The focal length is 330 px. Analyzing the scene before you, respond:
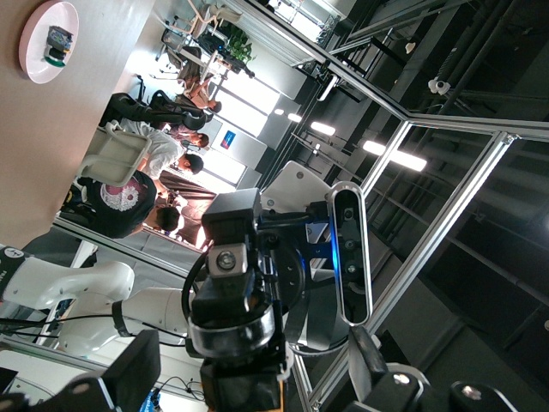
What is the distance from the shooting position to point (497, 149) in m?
0.94

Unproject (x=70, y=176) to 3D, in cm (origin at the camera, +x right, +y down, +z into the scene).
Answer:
(-77.8, -12.5, 124.2)

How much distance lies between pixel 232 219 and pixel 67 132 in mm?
1067

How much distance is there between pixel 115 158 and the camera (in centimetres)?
189.8

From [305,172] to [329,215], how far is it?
0.178 ft

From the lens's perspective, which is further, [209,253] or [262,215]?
[262,215]

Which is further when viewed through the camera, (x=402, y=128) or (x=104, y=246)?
(x=104, y=246)

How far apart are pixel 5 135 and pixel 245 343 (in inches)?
33.03

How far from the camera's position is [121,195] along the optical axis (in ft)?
6.51

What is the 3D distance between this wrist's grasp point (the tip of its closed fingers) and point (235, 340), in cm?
3.4

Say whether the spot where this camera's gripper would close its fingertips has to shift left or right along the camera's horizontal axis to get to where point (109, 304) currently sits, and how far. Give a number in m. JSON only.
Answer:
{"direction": "left", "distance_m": 0.387}

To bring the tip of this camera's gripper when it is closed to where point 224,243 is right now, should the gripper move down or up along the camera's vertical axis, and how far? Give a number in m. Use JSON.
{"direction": "up", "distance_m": 0.040}

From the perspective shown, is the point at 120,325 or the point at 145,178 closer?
the point at 120,325

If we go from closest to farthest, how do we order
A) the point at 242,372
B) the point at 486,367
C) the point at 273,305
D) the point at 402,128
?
the point at 242,372, the point at 273,305, the point at 402,128, the point at 486,367

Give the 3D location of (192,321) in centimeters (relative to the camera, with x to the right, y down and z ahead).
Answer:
(-5.0, 6.7, 19.8)

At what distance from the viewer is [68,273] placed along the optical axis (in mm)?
795

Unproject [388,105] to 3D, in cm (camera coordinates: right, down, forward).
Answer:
(42.7, -40.2, 127.4)

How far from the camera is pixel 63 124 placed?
3.240ft

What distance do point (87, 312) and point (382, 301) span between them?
81.4cm

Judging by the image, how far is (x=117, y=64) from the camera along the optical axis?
1.19 metres

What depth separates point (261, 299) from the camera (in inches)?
8.27

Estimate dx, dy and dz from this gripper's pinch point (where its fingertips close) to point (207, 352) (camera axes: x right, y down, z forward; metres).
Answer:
(-0.031, 0.022, 0.031)

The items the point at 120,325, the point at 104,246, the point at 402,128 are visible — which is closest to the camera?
the point at 120,325

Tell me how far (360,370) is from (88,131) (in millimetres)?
1353

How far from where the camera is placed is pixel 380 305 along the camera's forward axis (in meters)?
1.04

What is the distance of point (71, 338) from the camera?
73.6cm

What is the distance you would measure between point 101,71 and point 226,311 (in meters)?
1.17
